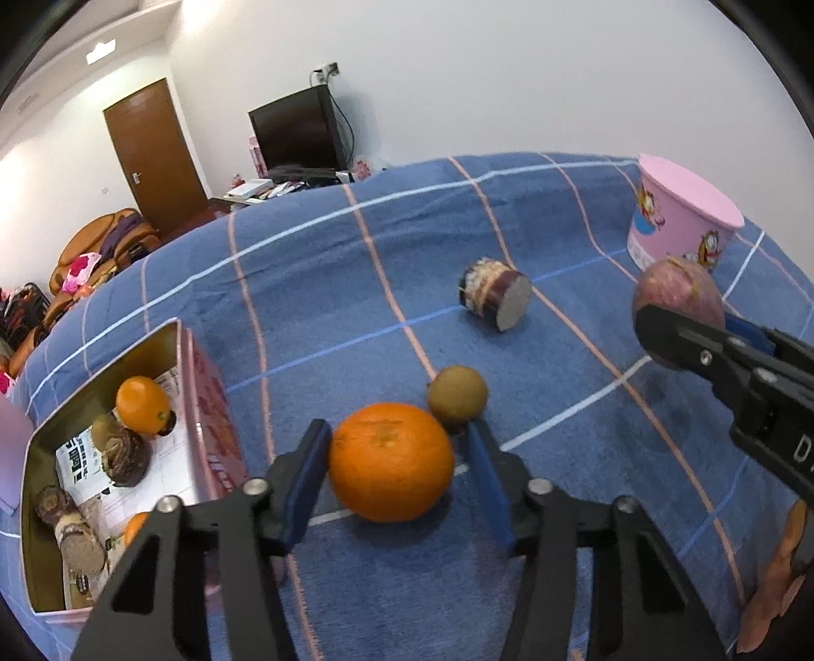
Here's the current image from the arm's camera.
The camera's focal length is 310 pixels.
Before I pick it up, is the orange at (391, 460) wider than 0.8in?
Yes.
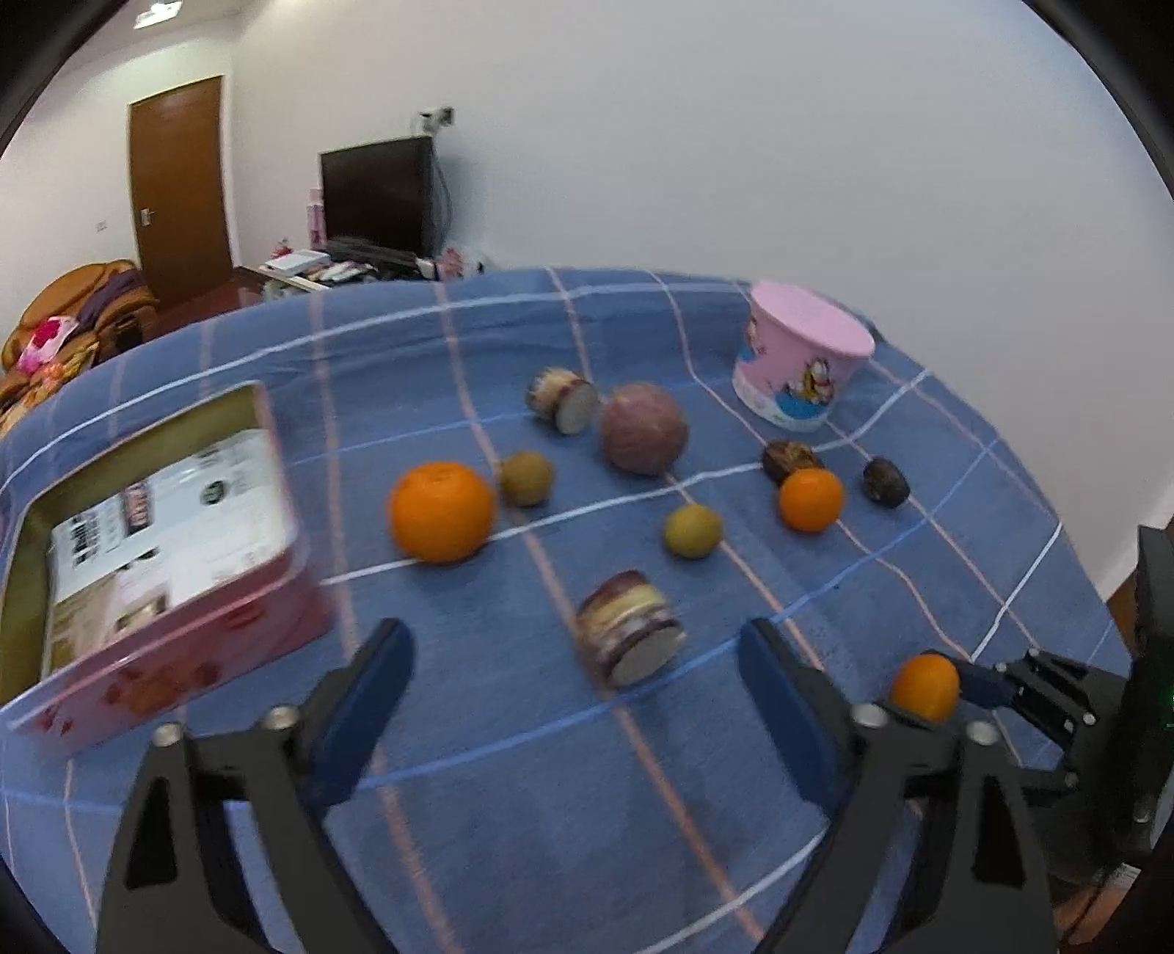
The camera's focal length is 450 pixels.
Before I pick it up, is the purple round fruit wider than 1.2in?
Yes.
